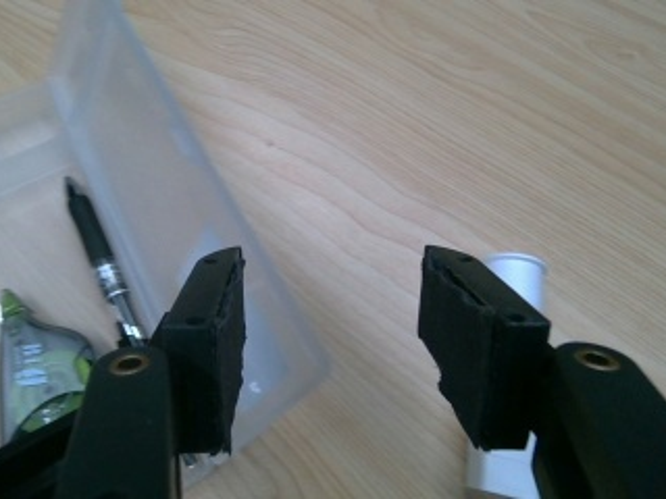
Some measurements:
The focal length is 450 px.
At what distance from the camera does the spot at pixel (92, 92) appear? Approx. 9.6 in.
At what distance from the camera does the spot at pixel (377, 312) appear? Approx. 7.8 in.
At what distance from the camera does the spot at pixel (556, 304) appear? Approx. 8.1 in.
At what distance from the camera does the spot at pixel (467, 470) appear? Approx. 6.8 in.
